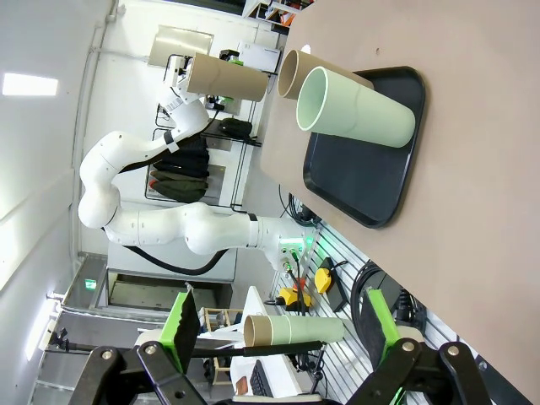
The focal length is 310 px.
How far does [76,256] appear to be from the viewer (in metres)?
4.33

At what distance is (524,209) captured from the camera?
0.24m

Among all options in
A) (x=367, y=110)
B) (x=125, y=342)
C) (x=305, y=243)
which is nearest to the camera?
(x=367, y=110)

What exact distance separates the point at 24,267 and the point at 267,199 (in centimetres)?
295.0

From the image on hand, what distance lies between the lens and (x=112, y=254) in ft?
14.24

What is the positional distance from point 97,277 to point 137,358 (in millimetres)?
5270

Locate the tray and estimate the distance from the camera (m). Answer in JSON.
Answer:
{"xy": [363, 177], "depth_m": 0.523}

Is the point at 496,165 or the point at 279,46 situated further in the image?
the point at 279,46

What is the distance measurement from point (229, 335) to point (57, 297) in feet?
12.24

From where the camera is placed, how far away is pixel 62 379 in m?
2.52

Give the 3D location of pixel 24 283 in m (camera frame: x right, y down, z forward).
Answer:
(-2.706, 0.812, 2.511)

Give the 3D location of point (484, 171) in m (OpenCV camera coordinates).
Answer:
(0.245, -0.044, 0.291)

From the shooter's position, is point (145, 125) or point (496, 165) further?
point (145, 125)

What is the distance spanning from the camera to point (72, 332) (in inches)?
123.09

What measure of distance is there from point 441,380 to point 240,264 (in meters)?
4.51

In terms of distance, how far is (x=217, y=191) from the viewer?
434.9cm

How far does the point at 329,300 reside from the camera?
0.80m

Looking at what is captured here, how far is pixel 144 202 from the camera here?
170.09 inches
